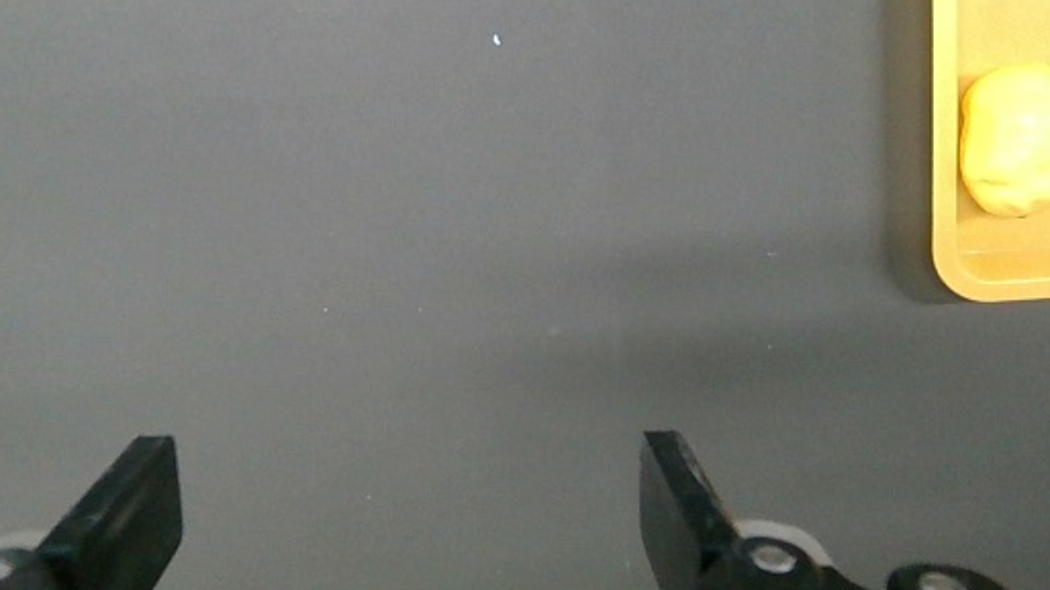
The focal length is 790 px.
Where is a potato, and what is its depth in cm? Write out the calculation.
Position in the image: (1022, 139)
Endpoints: (1024, 64), (1024, 217)
Apparent size = 217 - 64 = 153 px
True size ≈ 9.1 cm
Distance from the camera = focal length × true size / apparent size = 790 × 9.1 / 153 = 47.0 cm
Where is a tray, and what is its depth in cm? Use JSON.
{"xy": [946, 96], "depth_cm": 47.9}
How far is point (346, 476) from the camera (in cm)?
57.2
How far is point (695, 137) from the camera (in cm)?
51.9
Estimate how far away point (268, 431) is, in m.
0.571
